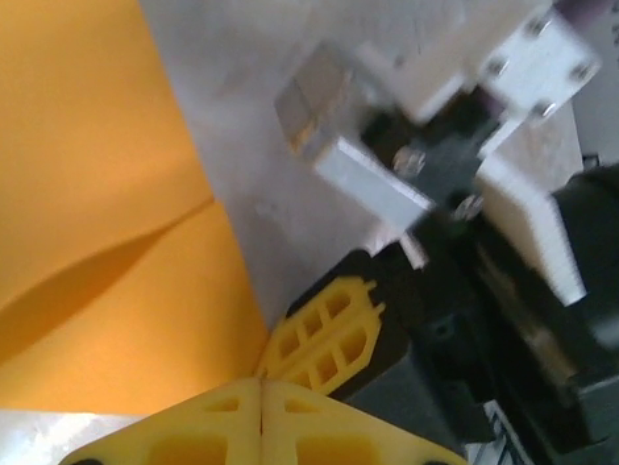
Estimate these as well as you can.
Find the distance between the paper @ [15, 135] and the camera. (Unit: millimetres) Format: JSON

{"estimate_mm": 122}

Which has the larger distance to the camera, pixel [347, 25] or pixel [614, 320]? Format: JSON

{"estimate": "pixel [347, 25]"}

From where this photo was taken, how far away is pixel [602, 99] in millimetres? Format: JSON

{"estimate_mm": 614}

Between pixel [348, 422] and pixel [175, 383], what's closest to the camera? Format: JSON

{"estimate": "pixel [348, 422]"}

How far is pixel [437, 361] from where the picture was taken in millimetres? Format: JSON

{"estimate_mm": 151}

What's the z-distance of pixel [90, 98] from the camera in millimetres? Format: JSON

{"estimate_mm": 138}

